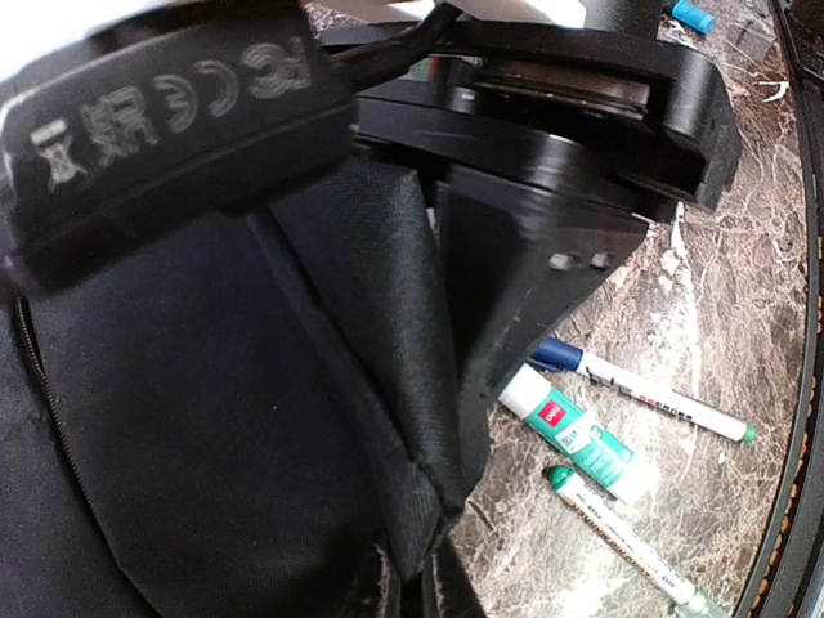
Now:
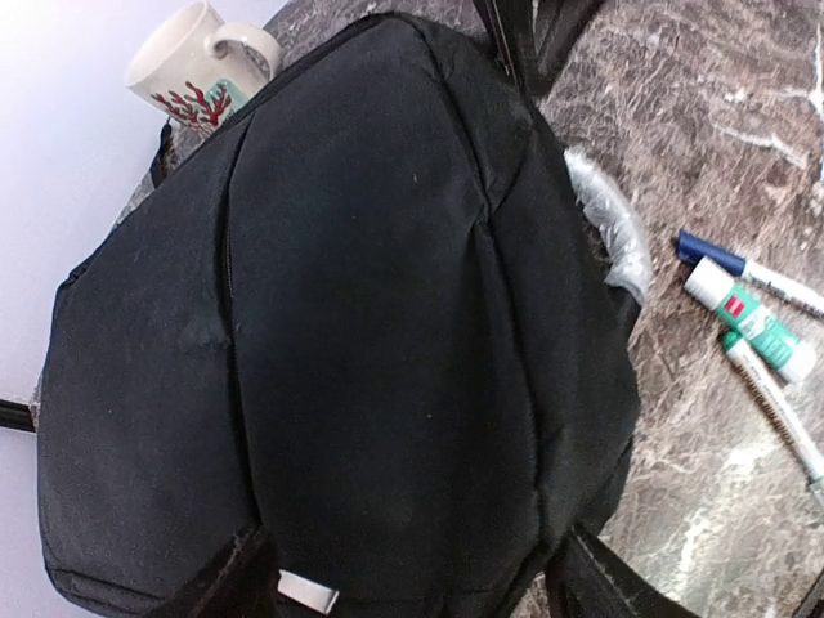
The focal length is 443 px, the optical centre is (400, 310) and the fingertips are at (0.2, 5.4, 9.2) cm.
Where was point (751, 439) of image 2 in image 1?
[595, 578]
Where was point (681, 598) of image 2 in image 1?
out of view
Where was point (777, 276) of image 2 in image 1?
[621, 372]
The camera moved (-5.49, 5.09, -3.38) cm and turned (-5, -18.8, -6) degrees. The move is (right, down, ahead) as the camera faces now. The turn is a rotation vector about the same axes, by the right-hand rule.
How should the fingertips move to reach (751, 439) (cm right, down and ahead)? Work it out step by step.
Match in image 1: (595, 578)
Lens distortion: too large to triangulate
Estimated depth ≈ 16.7 cm
Right of the camera ≈ 17.6 cm
Down from the camera ≈ 6.5 cm
Offset = (right, down, depth) - fingertips = (17.6, 6.5, 16.7) - (0.2, 5.4, 9.2) = (17.4, 1.1, 7.5) cm
Is that point where the fingertips would close? no
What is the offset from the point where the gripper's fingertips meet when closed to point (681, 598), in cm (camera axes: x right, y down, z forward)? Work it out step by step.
Match in image 1: out of view, so can't triangulate
Estimated depth ≈ 15.7 cm
Right of the camera ≈ 14.1 cm
Down from the camera ≈ 14.4 cm
Offset = (right, down, depth) - fingertips = (14.1, 14.4, 15.7) - (0.2, 5.4, 9.2) = (13.9, 9.0, 6.5) cm
Is that point where the fingertips would close? no
